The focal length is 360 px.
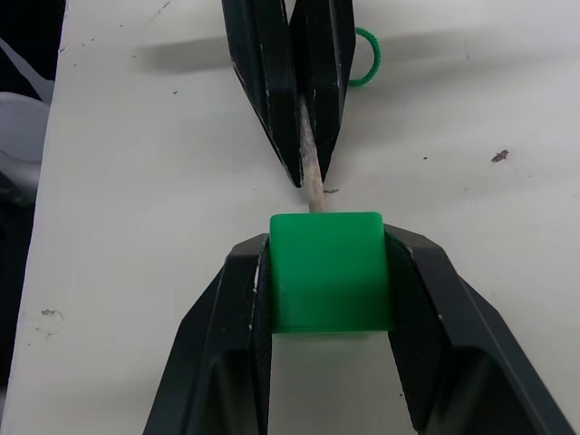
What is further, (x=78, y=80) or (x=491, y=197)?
(x=78, y=80)

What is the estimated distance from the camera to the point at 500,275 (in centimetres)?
10.5

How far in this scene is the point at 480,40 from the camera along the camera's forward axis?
142 mm

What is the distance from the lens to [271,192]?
0.386ft

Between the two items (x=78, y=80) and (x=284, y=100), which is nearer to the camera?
(x=284, y=100)

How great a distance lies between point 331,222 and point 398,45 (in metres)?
0.096

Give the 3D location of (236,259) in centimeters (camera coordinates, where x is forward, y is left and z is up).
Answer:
(7.5, 1.1, -0.9)

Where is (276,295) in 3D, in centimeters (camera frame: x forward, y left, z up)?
(8.0, 0.3, -1.8)

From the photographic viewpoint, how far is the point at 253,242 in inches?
3.39

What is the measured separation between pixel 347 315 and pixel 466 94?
102 millimetres

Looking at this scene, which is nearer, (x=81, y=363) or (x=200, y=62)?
(x=81, y=363)

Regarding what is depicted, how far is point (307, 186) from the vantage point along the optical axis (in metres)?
0.104

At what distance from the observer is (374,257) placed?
0.268 feet

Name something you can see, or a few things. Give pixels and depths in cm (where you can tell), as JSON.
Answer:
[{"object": "green lace", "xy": [378, 56]}, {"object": "green block", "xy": [328, 270], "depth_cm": 8.1}]

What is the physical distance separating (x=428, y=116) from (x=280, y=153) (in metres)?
0.062

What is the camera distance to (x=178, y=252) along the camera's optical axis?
112 millimetres

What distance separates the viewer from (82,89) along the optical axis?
0.141 meters

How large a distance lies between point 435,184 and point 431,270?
58 mm
